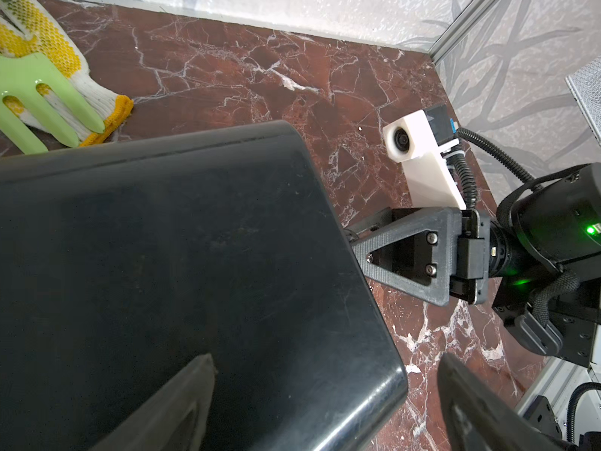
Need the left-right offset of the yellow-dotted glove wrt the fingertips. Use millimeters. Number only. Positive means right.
-295

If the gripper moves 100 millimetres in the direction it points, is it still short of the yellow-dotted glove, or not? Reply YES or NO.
YES

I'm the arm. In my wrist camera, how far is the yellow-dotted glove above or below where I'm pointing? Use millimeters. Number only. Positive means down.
-134

